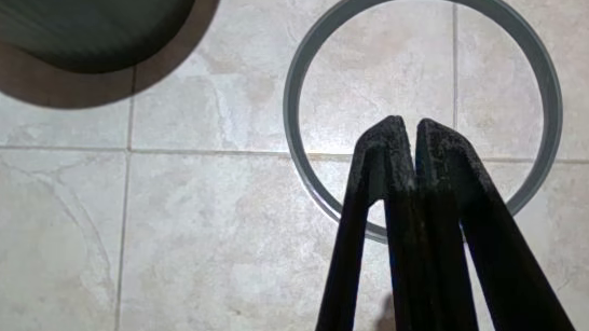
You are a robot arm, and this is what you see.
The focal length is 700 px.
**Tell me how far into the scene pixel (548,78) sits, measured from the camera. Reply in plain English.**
In camera coordinates, pixel (548,78) has a depth of 626 mm.

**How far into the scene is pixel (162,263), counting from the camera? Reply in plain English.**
The camera depth at pixel (162,263) is 649 mm.

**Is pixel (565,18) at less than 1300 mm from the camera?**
Yes.

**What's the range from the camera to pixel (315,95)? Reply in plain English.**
Along the camera's viewing axis, pixel (315,95) is 652 mm out.

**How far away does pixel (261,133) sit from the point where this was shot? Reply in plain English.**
Pixel (261,133) appears at a camera distance of 656 mm.

